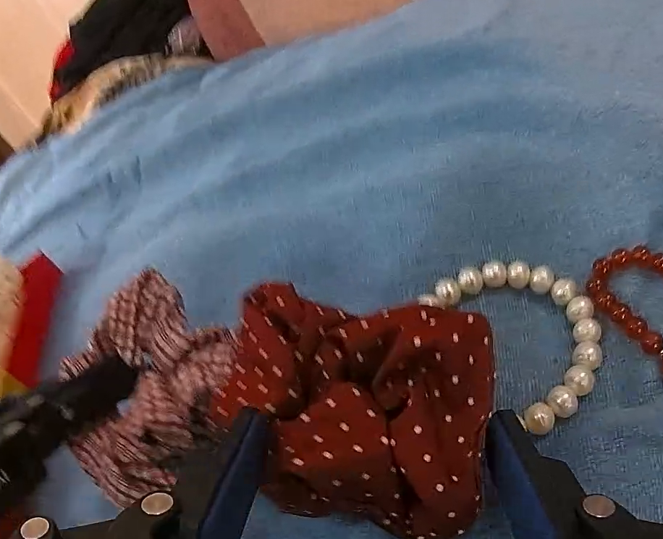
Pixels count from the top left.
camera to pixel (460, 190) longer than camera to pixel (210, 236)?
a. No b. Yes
a

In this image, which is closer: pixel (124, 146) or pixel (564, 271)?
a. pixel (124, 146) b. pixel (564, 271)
b

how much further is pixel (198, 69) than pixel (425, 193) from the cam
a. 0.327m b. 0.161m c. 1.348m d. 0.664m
a

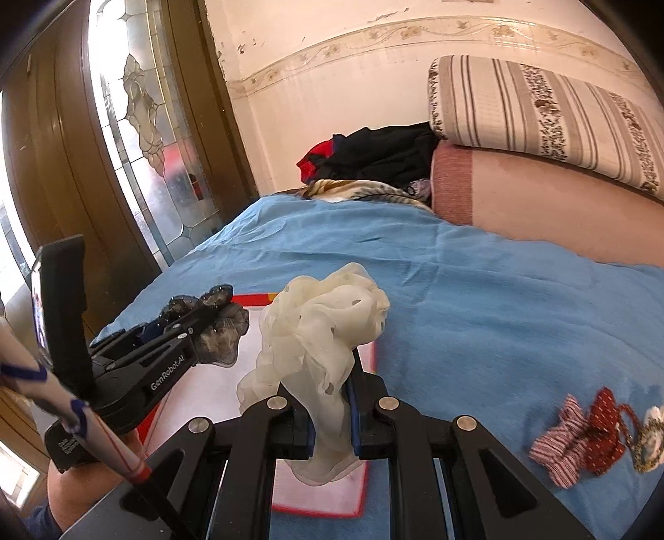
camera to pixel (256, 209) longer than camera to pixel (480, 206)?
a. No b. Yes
b

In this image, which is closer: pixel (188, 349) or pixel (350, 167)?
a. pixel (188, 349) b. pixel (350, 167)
a

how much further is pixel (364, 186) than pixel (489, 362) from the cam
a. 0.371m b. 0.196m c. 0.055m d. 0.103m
a

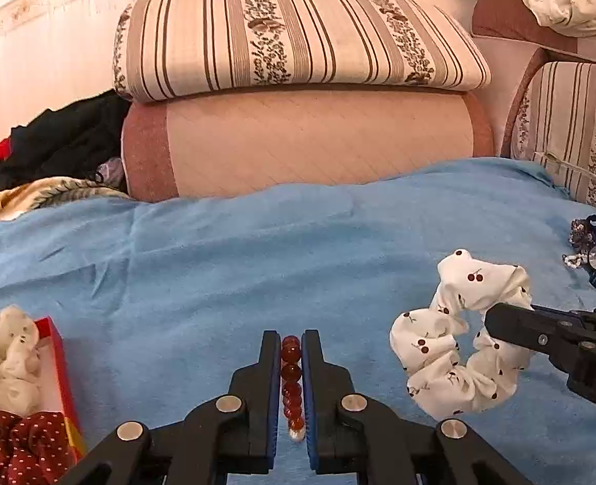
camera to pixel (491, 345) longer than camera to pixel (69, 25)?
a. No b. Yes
a

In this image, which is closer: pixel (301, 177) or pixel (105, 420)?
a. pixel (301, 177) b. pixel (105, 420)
b

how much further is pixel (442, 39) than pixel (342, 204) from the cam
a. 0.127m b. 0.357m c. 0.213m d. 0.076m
d

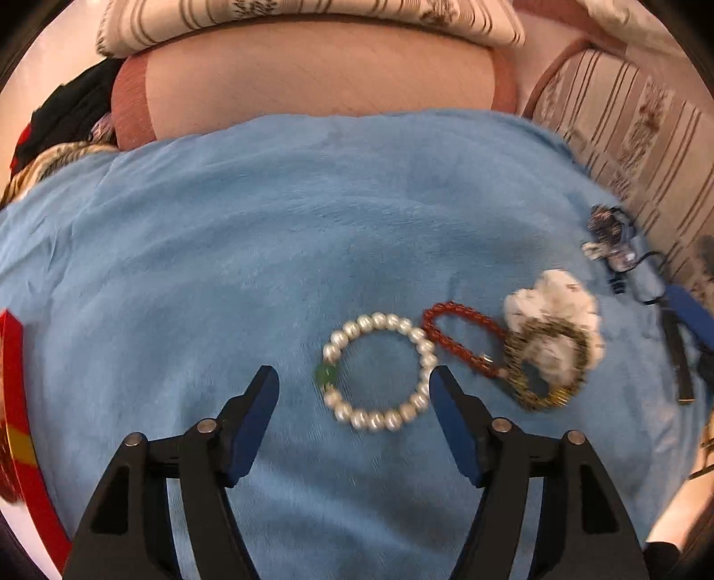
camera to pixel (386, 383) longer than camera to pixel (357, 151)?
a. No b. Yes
a

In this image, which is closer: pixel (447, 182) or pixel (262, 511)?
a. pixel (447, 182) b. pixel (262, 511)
b

